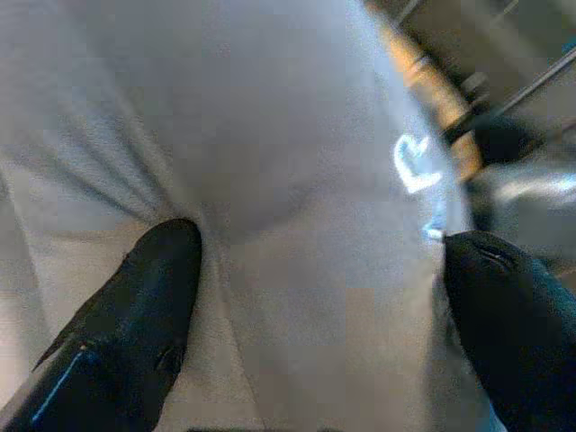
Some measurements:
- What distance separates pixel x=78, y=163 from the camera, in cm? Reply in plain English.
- The camera is separated from pixel x=78, y=163 by 9.1 cm.
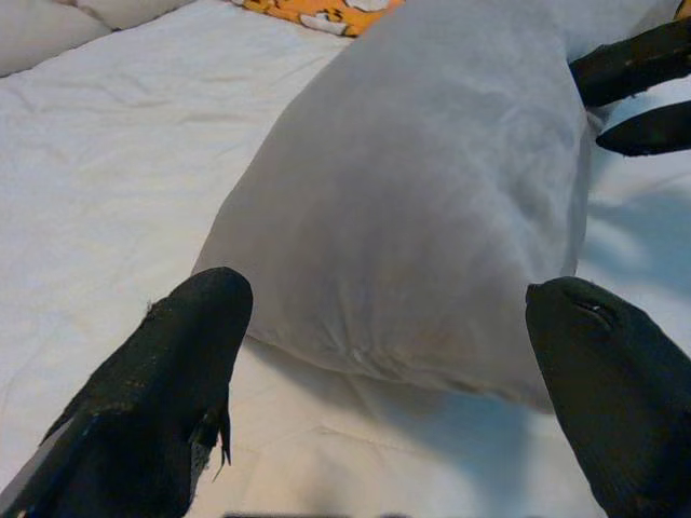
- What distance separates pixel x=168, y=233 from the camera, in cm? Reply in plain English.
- The camera is separated from pixel x=168, y=233 by 39.5 cm.
